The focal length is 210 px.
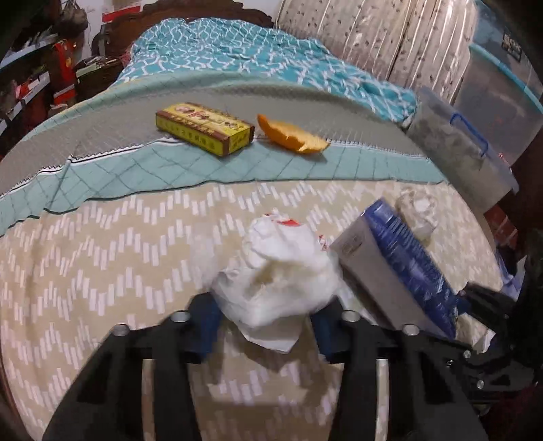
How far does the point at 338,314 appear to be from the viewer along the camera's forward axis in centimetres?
8.2

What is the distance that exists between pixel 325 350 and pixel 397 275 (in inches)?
3.39

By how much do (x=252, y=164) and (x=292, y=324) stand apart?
0.563 feet

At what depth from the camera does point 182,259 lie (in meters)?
0.138

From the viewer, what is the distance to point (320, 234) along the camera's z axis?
178mm

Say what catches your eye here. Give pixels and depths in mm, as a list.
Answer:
- yellow box (205,128): 201 mm
- orange peel (292,135): 238 mm
- bed (102,237): 129 mm
- crumpled white plastic bag (275,278): 88 mm
- blue milk carton (394,271): 122 mm

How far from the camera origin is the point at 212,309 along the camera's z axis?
0.292ft

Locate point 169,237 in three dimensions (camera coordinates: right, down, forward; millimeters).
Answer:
(-72, 7, 145)

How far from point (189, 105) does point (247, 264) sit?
0.255m

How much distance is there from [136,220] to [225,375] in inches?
5.21

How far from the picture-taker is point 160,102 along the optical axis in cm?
29.6

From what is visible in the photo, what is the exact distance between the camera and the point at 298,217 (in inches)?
7.22

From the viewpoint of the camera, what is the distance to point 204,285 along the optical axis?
0.131 metres

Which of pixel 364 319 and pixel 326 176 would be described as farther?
pixel 326 176

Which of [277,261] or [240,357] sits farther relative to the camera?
[240,357]

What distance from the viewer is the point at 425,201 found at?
19.3 centimetres

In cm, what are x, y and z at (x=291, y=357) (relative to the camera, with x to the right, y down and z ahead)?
(1.6, 8.3, 11.4)

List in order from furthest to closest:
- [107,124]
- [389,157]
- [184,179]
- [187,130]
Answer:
1. [389,157]
2. [107,124]
3. [187,130]
4. [184,179]
